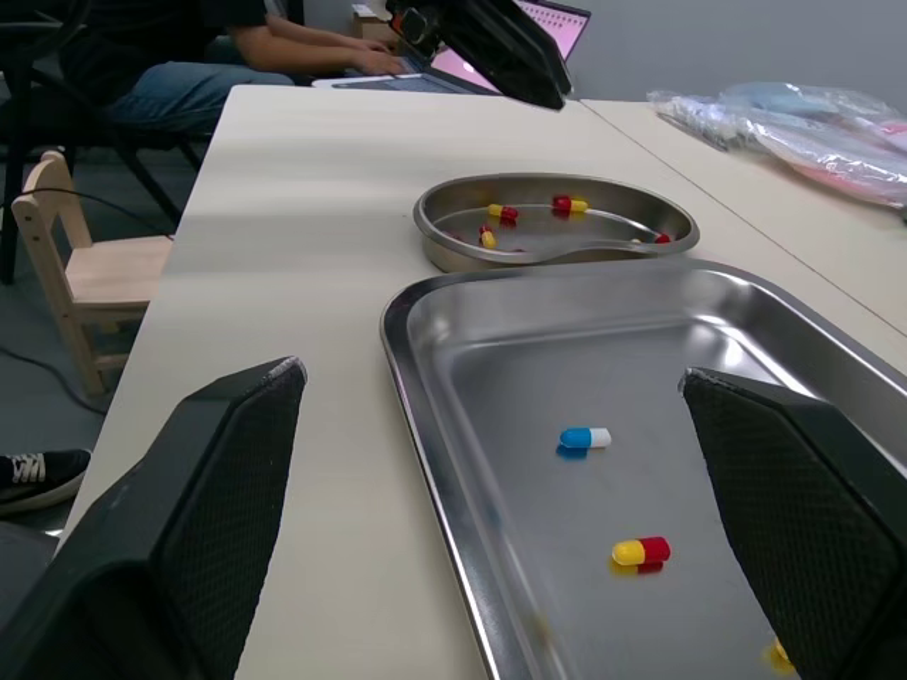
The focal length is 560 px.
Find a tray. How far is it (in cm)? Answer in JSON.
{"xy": [451, 211], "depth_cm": 36.5}
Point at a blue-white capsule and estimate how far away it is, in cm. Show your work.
Pixel: (581, 438)
Edges: (560, 437), (610, 437)
Size in the image = 610 - 560 = 50 px
Physical size ~ 2.1 cm
Distance = focal length * physical size / size in the image = 560 * 2.1 / 50 = 23.5 cm
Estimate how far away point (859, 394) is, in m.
0.245
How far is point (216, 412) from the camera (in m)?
0.072
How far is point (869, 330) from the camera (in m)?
0.328
